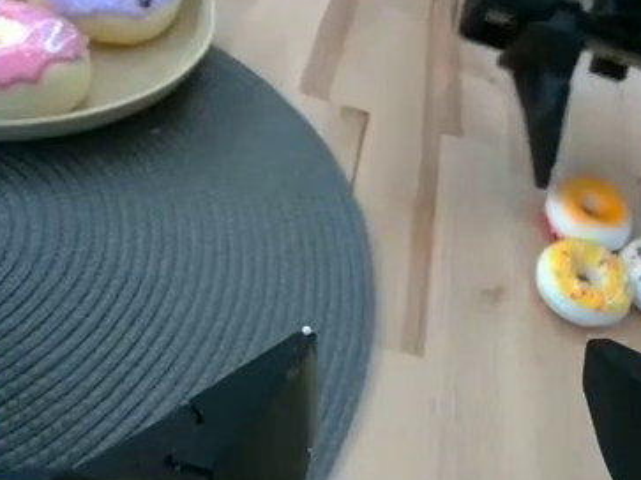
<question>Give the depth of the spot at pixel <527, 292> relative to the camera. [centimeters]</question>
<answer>I'd estimate 26.9 cm.</answer>
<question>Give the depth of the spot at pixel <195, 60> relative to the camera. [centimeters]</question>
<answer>I'd estimate 29.1 cm.</answer>
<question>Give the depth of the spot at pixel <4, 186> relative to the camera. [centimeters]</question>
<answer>I'd estimate 25.7 cm.</answer>
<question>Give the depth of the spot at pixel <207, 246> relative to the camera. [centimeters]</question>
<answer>I'd estimate 25.5 cm.</answer>
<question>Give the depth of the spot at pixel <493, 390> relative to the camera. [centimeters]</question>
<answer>I'd estimate 23.1 cm.</answer>
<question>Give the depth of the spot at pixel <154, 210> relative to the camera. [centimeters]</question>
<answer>I'd estimate 26.2 cm.</answer>
